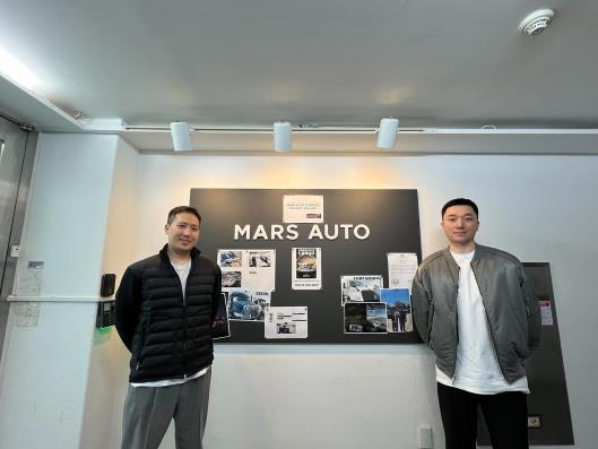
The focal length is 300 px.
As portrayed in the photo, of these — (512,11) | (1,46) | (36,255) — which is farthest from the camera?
(36,255)

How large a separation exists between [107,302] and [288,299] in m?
1.23

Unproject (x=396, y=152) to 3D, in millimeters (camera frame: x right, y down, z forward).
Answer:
(788, -581, 2410)

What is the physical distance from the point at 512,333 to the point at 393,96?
1530 mm

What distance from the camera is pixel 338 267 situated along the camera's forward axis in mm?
2227

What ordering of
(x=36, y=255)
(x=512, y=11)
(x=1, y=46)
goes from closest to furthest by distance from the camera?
(x=512, y=11), (x=1, y=46), (x=36, y=255)

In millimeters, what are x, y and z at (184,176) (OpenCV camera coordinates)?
(-918, -378, 2426)

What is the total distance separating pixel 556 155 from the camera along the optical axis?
2419 millimetres

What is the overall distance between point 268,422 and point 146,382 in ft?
3.22

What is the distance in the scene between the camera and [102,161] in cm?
214

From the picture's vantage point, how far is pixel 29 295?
6.29ft

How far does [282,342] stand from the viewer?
2142 millimetres

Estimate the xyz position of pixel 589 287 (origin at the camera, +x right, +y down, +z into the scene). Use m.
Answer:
(2.20, 0.48, 2.19)

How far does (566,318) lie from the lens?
2.15 m

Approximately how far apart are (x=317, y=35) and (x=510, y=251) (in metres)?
2.06

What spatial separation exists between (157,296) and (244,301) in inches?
28.5

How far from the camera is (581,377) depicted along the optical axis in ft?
6.77

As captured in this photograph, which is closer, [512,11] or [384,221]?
[512,11]

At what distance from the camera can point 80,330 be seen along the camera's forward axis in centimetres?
190

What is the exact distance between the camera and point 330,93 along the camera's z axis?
1.80 metres

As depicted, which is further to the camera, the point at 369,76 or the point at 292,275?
the point at 292,275

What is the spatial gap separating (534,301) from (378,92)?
158 cm

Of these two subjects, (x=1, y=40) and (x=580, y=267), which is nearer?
(x=1, y=40)
